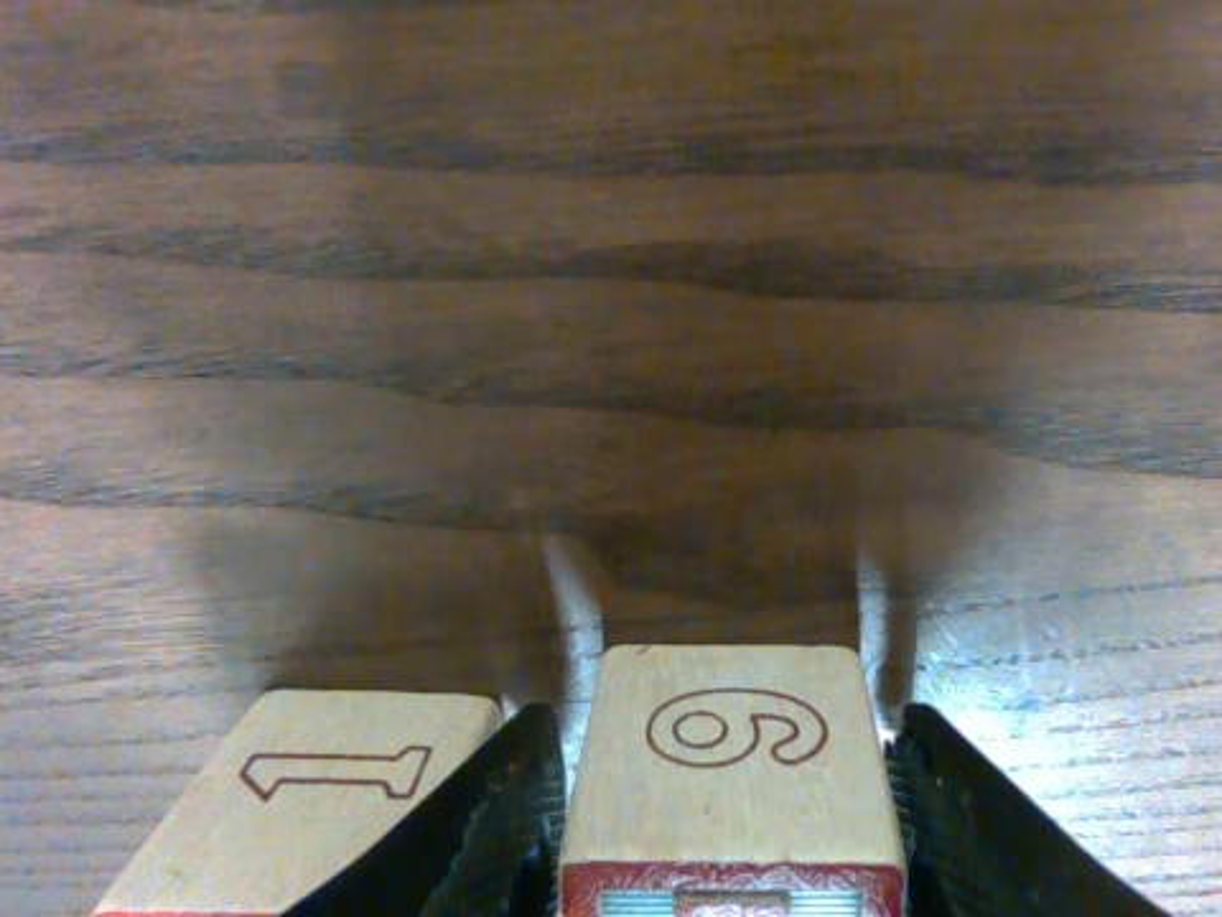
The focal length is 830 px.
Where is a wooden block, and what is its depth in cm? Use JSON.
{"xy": [731, 818], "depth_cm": 7.1}
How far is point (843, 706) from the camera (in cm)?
8.5
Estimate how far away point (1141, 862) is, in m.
0.11
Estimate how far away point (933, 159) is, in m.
0.07
